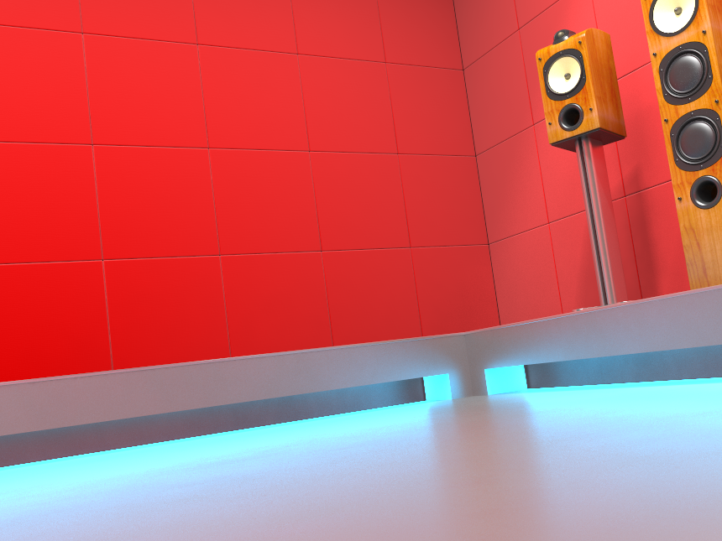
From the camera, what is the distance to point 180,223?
3.33 meters

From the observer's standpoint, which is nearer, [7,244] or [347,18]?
[7,244]

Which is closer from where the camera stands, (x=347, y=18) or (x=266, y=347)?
(x=266, y=347)

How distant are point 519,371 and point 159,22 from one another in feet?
7.34

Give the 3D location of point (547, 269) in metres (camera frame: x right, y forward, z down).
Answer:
(0.92, 3.64, 0.00)

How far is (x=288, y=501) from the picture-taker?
930 millimetres

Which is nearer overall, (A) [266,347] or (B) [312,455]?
(B) [312,455]

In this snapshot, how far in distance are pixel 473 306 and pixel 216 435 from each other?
1.84 m

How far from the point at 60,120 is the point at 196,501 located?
2569 millimetres

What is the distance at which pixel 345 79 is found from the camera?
3.84m

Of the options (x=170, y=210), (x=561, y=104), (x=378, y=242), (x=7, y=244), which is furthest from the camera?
(x=378, y=242)

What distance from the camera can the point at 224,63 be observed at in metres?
3.56

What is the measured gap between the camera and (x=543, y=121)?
3.62 metres

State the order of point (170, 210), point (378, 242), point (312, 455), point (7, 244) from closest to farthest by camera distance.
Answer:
point (312, 455) < point (7, 244) < point (170, 210) < point (378, 242)

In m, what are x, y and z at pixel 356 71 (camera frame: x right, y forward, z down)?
(-0.02, 3.88, -1.03)

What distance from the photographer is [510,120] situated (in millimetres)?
3851

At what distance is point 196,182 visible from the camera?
340cm

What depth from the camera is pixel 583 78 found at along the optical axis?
2.66m

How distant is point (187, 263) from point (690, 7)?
2195mm

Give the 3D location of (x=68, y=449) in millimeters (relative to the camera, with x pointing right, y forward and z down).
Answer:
(-943, 2417, 577)

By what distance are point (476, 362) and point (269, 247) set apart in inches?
46.1

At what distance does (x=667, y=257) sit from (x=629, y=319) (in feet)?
3.16

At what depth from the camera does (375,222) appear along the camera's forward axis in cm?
377
